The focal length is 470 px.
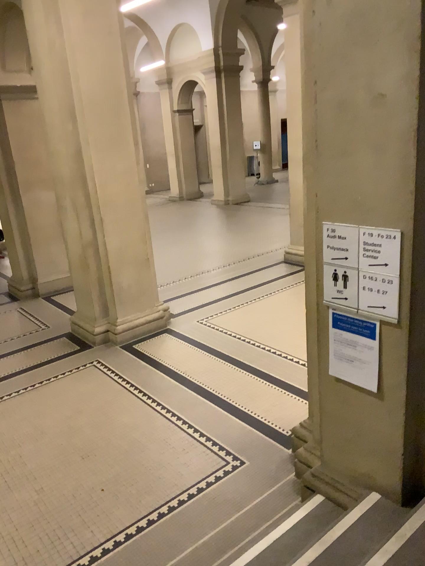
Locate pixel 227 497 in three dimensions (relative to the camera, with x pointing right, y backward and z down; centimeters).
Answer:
(11, -311, 146)

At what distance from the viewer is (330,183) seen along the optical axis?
235cm

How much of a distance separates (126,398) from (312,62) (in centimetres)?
332

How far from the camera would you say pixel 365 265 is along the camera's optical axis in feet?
7.56

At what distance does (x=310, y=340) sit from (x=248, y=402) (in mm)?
1666

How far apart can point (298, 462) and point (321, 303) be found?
3.86 feet

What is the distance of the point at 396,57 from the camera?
193 cm

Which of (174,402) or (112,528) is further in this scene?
(174,402)

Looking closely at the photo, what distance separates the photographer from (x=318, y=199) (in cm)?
242

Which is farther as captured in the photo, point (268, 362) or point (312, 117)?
point (268, 362)

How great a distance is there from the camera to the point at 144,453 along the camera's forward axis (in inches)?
142

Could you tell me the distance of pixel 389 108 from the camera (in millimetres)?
2002

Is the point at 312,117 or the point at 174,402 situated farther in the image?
the point at 174,402

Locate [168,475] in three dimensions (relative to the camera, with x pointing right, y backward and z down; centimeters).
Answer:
(-31, -336, 142)

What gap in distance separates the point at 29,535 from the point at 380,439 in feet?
7.28

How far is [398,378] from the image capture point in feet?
7.59

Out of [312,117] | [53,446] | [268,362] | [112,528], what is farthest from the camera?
[268,362]

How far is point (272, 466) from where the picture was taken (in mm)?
3385

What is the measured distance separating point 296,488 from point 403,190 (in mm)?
2081

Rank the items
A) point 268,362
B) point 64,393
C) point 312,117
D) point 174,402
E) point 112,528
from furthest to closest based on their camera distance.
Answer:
point 268,362 > point 64,393 > point 174,402 > point 112,528 > point 312,117

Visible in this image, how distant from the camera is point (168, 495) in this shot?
3.16 meters

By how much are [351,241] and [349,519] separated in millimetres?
1460

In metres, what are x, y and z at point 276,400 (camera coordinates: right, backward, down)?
(0.58, -4.20, 1.11)
